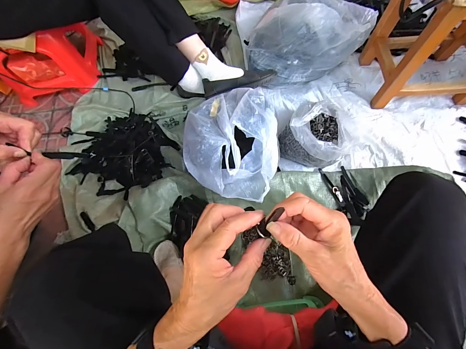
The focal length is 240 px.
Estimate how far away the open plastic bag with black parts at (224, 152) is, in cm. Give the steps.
Opposite edges: (242, 87), (242, 199)
Physical size ~ 31.9 cm
Size in the image = 199 - 87 = 112 px
Distance from the camera = focal length * physical size / size in the image = 240 * 31.9 / 112 = 68.4 cm
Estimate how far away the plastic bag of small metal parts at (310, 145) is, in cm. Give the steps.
Opposite edges: (278, 136), (351, 136)
Physical size ~ 21.6 cm
Size in the image = 351 - 278 = 73 px
Distance from the camera = focal length * physical size / size in the image = 240 * 21.6 / 73 = 71.0 cm
